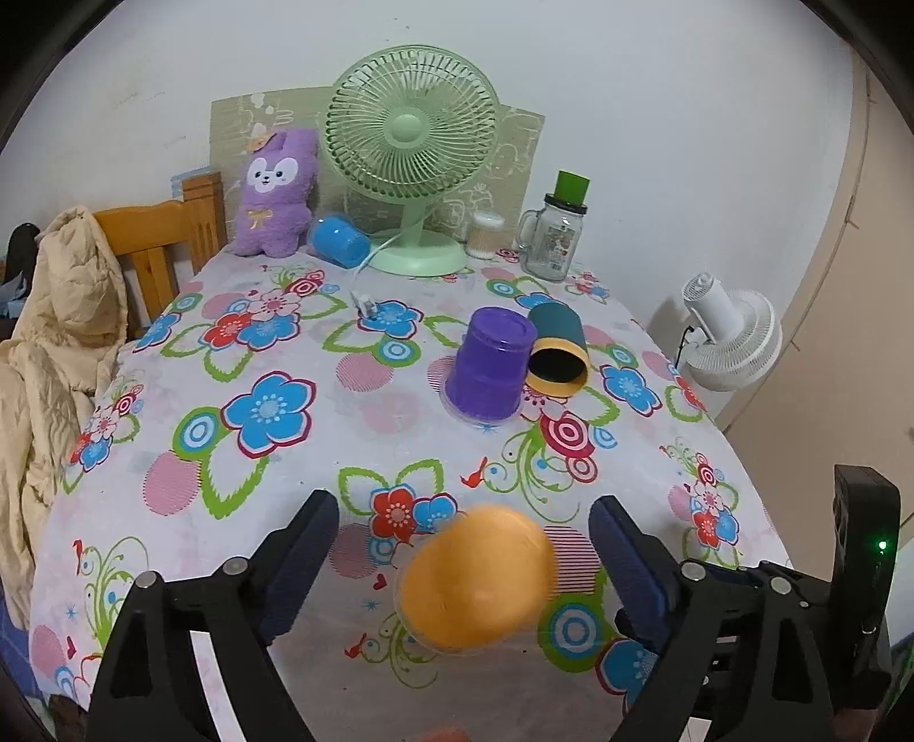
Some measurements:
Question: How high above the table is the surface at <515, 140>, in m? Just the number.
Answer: 0.22

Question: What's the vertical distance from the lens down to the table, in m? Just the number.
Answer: 0.21

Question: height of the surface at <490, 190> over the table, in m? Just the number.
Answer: 0.11

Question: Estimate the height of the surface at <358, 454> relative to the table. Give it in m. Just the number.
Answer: 0.00

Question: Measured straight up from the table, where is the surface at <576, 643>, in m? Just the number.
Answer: 0.00

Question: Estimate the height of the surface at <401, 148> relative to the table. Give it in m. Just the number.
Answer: 0.19

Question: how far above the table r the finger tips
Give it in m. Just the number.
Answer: 0.10

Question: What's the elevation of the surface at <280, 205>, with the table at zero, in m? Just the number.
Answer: 0.09

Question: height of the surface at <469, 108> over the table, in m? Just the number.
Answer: 0.25

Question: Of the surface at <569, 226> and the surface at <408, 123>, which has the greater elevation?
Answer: surface at <408, 123>

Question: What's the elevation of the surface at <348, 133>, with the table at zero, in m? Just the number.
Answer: 0.20

